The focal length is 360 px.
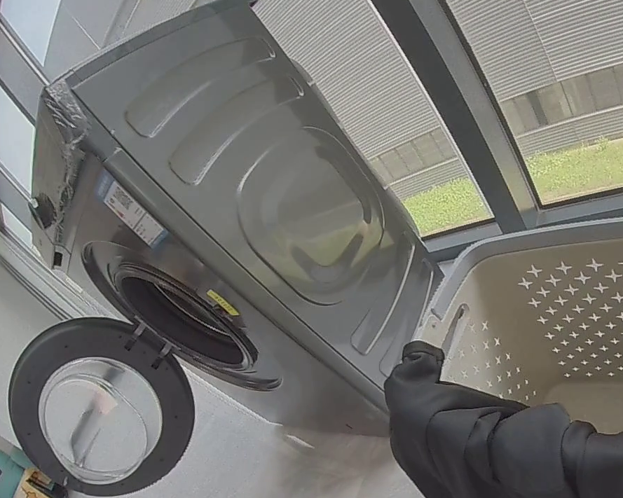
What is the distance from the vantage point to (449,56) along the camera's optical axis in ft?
2.174

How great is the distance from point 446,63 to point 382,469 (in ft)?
2.778

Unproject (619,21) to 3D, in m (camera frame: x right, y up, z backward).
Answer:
(0.516, 0.480, -0.489)

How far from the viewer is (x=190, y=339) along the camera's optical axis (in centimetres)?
87.1

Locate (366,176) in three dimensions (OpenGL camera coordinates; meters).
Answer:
(0.102, 0.143, -0.722)

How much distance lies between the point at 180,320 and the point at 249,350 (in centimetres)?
30.0

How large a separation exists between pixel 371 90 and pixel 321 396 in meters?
0.709

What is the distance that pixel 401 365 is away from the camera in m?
0.351

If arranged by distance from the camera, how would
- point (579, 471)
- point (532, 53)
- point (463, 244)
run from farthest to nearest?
point (463, 244) → point (532, 53) → point (579, 471)

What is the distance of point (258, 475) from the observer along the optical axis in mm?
981

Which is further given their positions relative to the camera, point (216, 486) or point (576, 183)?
point (216, 486)

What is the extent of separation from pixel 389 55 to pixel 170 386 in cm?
91.4

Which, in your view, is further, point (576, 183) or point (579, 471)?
point (576, 183)

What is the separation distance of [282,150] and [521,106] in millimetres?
534

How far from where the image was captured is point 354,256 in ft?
2.136

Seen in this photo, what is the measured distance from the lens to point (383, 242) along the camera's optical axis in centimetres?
70.9

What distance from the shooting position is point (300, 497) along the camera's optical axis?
2.614ft

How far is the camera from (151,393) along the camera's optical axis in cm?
85.9

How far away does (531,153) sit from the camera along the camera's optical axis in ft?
2.547

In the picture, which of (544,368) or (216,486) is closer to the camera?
(544,368)

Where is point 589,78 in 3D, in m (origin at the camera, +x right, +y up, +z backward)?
(0.528, 0.393, -0.594)

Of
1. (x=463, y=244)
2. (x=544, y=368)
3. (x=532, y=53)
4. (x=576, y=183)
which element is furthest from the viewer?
(x=463, y=244)

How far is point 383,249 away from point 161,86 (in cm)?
45.6
